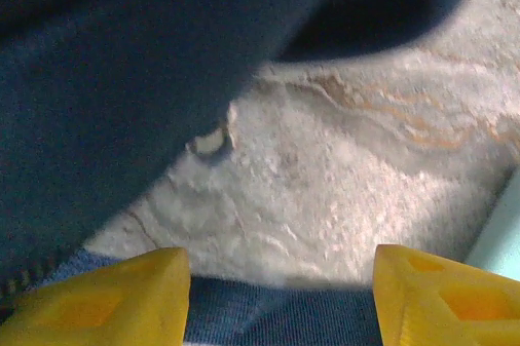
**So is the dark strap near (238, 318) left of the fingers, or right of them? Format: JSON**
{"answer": "left"}

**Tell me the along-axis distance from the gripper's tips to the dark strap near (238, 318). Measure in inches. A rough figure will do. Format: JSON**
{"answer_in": 2}

